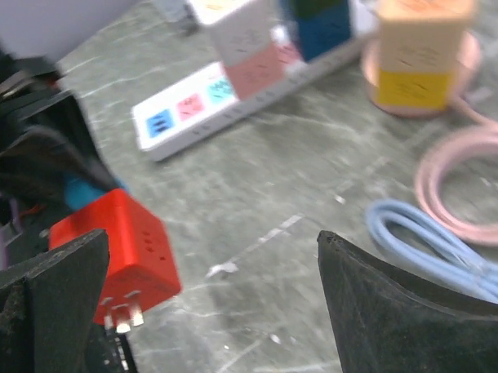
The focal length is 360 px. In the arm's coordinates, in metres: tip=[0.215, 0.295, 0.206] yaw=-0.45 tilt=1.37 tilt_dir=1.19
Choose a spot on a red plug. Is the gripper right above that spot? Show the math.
Red plug: pixel (143, 281)
Spot straight below the gripper: (300, 314)
Error right in the image: about -0.067 m
Error up in the image: about 0.000 m
Image right, in the arm's axes = (cos(yaw), sin(yaw)) = (cos(-0.45), sin(-0.45)) = (0.900, -0.435)
Image up, in the arm's axes = (-sin(yaw), cos(yaw)) = (0.435, 0.900)
Move = error right * image right + error up * image up = -0.067 * (0.900, -0.435) + 0.000 * (0.435, 0.900) = (-0.060, 0.029) m
Goal = tip + move = (0.215, 0.295) + (-0.060, 0.029) = (0.155, 0.324) m
Distance to move = sqrt((-0.060)^2 + 0.029^2) = 0.067 m
Lined up (within 0.02 m)? 0.067 >= 0.02, so no
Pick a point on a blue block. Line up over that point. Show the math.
Blue block: pixel (318, 33)
Spot straight below the gripper: (300, 314)
Error right in the image: about 0.059 m
Error up in the image: about 0.259 m
Image right, in the arm's axes = (cos(yaw), sin(yaw)) = (cos(-0.45), sin(-0.45)) = (0.900, -0.435)
Image up, in the arm's axes = (-sin(yaw), cos(yaw)) = (0.435, 0.900)
Move = error right * image right + error up * image up = 0.059 * (0.900, -0.435) + 0.259 * (0.435, 0.900) = (0.166, 0.207) m
Goal = tip + move = (0.215, 0.295) + (0.166, 0.207) = (0.381, 0.502) m
Distance to move = sqrt(0.166^2 + 0.207^2) = 0.265 m
Lined up already (within 0.02 m)? 0.265 >= 0.02, so no
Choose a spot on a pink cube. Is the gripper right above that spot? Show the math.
Pink cube: pixel (255, 73)
Spot straight below the gripper: (300, 314)
Error right in the image: about -0.011 m
Error up in the image: about 0.235 m
Image right, in the arm's axes = (cos(yaw), sin(yaw)) = (cos(-0.45), sin(-0.45)) = (0.900, -0.435)
Image up, in the arm's axes = (-sin(yaw), cos(yaw)) = (0.435, 0.900)
Move = error right * image right + error up * image up = -0.011 * (0.900, -0.435) + 0.235 * (0.435, 0.900) = (0.092, 0.216) m
Goal = tip + move = (0.215, 0.295) + (0.092, 0.216) = (0.307, 0.511) m
Distance to move = sqrt(0.092^2 + 0.216^2) = 0.235 m
Lined up (within 0.02 m)? 0.235 >= 0.02, so no
